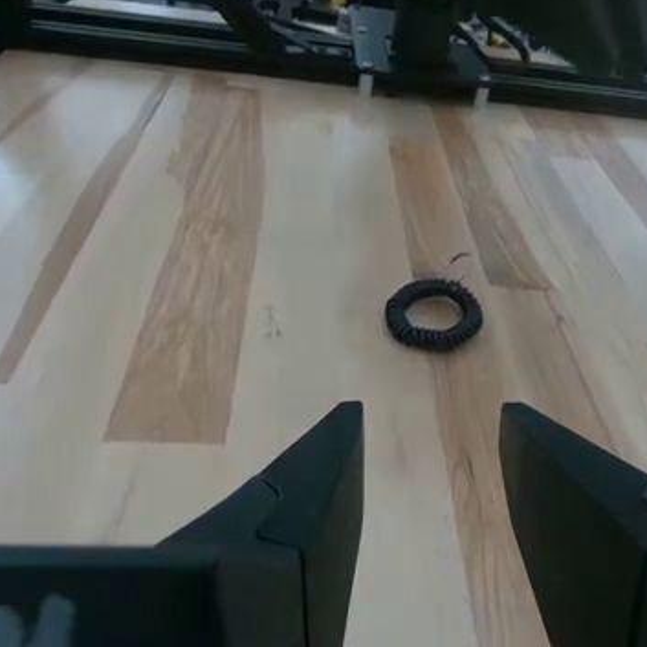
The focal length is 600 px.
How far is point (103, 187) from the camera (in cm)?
35.5
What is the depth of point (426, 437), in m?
0.25
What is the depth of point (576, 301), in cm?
33.5
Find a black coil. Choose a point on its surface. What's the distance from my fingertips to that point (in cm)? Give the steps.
Where the fingertips would meet: pixel (437, 425), depth ≈ 10.9 cm
Black coil: pixel (424, 338), depth ≈ 28.5 cm
Ahead = object depth − fingertip depth = 28.5 − 10.9 = 17.6 cm
Right of the fingertips ≈ 1.1 cm
Down from the fingertips ≈ -1.1 cm
Total distance = √(ahead² + right² + down²) = √(17.6² + 1.1² + (-1.1)²) = 17.7 cm
